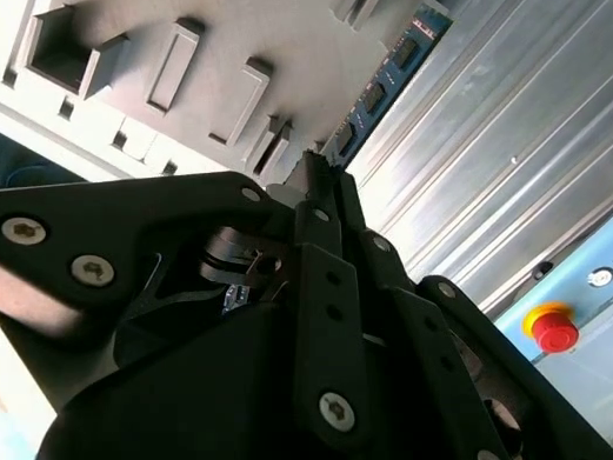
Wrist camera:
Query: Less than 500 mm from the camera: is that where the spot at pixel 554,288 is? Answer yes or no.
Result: yes
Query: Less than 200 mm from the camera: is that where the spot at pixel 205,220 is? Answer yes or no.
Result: yes
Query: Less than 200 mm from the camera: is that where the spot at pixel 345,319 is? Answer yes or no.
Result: yes
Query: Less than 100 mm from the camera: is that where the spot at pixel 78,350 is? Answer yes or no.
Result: yes
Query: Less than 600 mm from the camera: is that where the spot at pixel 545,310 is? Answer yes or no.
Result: yes
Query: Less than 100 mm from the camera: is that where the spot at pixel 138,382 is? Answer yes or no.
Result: yes
